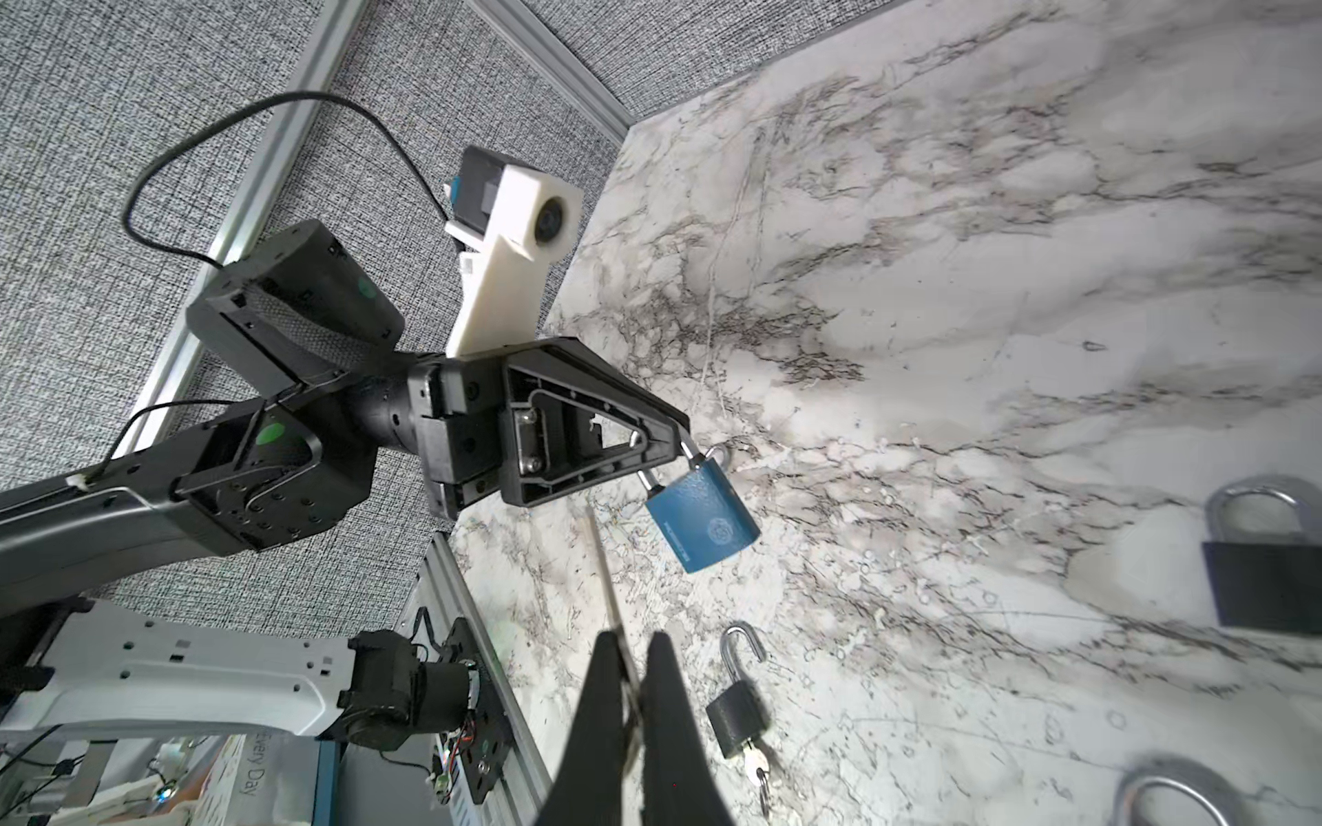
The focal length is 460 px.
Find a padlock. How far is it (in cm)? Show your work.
Pixel: (704, 518)
Endpoints: (659, 526), (730, 485)
Apparent size = √((730 - 659)² + (526 - 485)²) = 82 px
True size ≈ 3.5 cm
Distance = focal length · true size / apparent size = 460 · 3.5 / 82 = 19.6 cm
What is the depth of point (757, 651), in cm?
29.8
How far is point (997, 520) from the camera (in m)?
0.232
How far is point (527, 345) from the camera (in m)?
0.217
